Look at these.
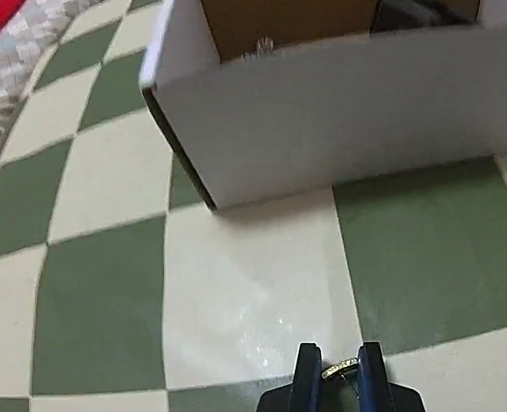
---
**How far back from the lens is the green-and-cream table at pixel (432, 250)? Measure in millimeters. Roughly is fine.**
Around 142 millimetres.

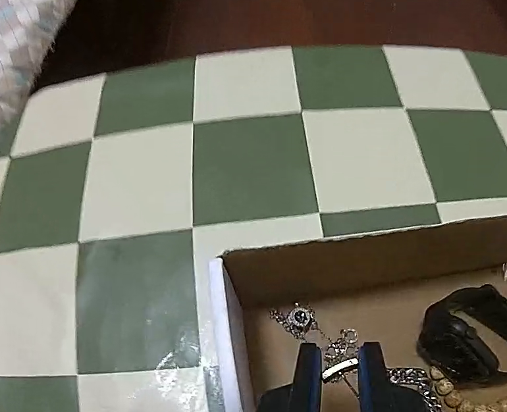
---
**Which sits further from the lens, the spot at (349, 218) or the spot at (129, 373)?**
The spot at (349, 218).

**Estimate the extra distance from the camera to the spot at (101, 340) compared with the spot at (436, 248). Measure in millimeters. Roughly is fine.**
Around 36 millimetres.

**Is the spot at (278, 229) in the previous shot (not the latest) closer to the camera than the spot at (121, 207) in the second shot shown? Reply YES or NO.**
YES.

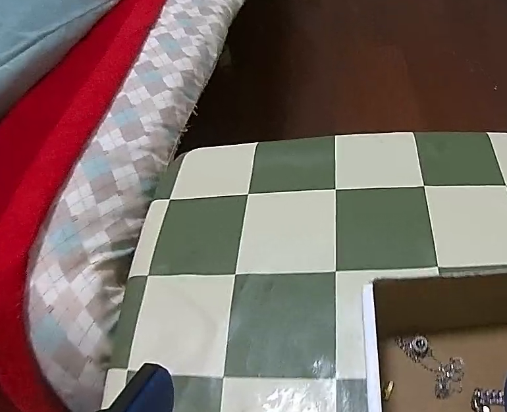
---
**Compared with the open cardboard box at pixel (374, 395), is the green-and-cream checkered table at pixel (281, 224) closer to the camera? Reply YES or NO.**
NO.

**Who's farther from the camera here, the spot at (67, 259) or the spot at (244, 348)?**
The spot at (67, 259).

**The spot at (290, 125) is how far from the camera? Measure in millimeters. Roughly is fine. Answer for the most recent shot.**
Around 1107 millimetres.

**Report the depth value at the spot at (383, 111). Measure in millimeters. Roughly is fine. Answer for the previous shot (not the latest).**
Around 274 millimetres.

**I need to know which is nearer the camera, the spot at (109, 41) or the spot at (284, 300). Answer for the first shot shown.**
The spot at (284, 300).

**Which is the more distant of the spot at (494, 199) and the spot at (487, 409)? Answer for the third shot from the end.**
The spot at (494, 199).

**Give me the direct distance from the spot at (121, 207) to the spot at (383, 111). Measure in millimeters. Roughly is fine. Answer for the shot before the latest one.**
Around 190 millimetres.

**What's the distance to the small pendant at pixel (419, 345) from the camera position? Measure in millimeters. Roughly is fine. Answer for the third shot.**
Around 233 millimetres.

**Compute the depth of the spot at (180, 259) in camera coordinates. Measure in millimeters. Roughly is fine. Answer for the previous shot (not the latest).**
Around 229 millimetres.

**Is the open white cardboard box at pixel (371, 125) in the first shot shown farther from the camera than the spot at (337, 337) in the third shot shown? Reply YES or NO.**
NO.

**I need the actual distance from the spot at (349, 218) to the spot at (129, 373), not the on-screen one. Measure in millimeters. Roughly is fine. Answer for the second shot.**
Around 155 millimetres.

